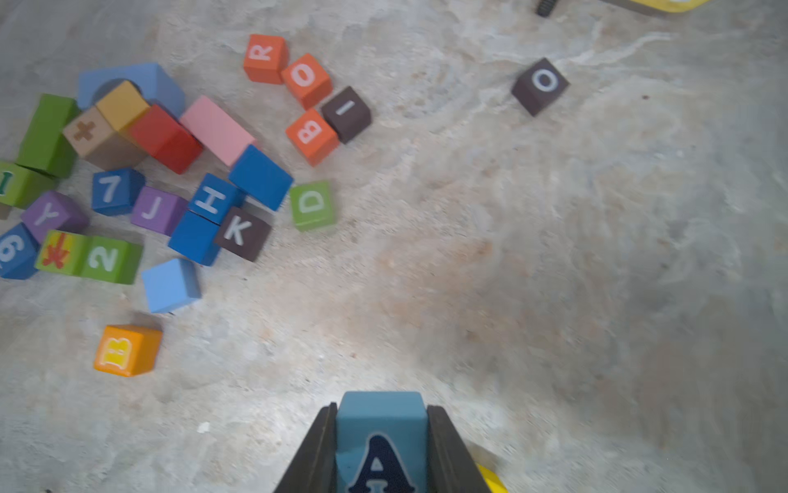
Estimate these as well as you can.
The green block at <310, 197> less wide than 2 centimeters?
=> no
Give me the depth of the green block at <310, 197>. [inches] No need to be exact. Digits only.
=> 8
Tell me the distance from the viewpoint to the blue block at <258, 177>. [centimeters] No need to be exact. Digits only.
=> 21
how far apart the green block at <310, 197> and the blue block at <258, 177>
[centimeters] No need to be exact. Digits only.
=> 4
